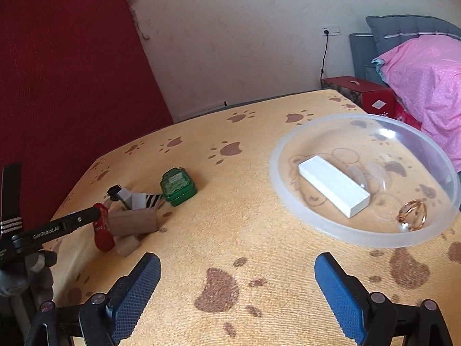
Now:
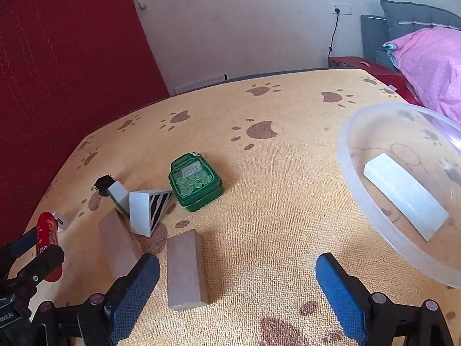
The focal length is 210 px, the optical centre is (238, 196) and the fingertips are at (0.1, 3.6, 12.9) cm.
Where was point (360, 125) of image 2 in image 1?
[305, 137]
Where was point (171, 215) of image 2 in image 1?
[161, 209]
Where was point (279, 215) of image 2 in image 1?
[230, 204]
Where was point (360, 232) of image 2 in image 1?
[287, 212]
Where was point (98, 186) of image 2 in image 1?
[109, 193]
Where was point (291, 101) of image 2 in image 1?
[259, 124]
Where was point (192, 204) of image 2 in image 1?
[174, 200]
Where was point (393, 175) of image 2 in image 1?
[322, 171]
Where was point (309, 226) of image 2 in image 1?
[249, 210]
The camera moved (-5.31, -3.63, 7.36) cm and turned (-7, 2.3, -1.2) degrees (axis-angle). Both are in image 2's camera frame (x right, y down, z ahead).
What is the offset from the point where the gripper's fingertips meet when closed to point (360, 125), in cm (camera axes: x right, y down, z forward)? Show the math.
Same point in image 1: (305, 137)
Lens distortion: too large to triangulate
Depth by eye: about 18.8 cm
Right of the camera: about 12.9 cm
Down from the camera: about -7.5 cm
From the fingertips = (right, down, depth) - fingertips = (12.9, -7.5, 18.8) - (0.1, 3.6, 12.9) = (12.8, -11.1, 5.9) cm
Between the fingers? no
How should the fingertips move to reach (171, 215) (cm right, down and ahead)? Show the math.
Same point in image 1: (161, 209)
Lens distortion: small
With the camera's turn undone = (161, 209) rotated by (7, -2.3, 1.2) degrees = (151, 182)
Disparity in y = 182 - 215 = -33 px
Pixels from centre = 182 - 196 = -14 px
Depth = (focal length * move down - pixels from centre * move ahead) / disparity = (210 * (-3.63) - (-14) * 7.36) / (-33) = (-762.3 - (-103.04)) / (-33) = -659.26 / (-33) = 20.0 cm
Right of the camera: about -6.6 cm
Down from the camera: about 1.9 cm
From the fingertips = (right, down, depth) - fingertips = (-6.6, 1.9, 20.0) - (0.1, 3.6, 12.9) = (-6.7, -1.7, 7.1) cm
Between the fingers? no
